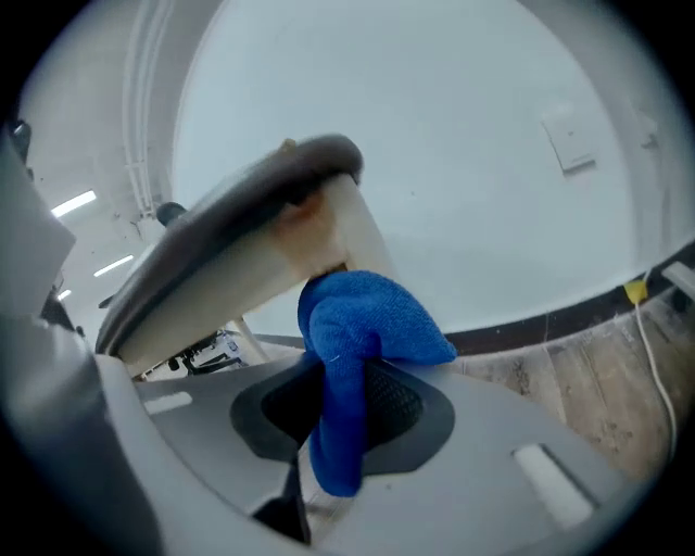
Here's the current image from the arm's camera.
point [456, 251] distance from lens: 276mm
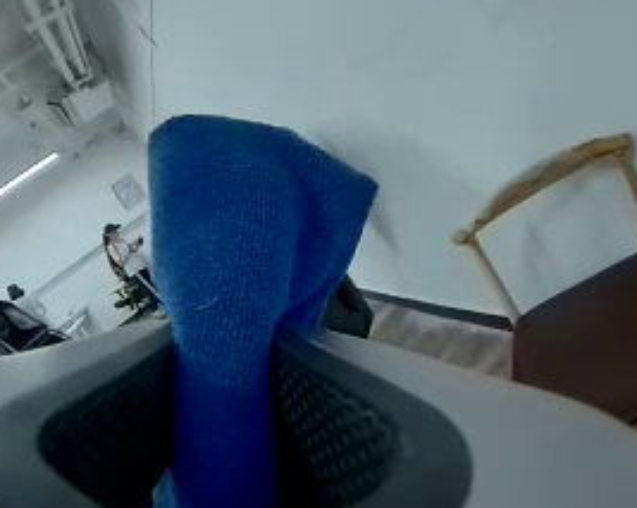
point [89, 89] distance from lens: 3189mm
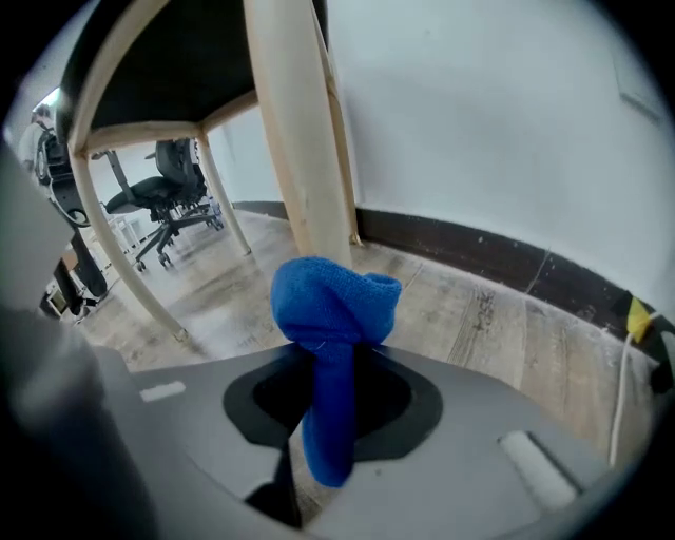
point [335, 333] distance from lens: 86mm
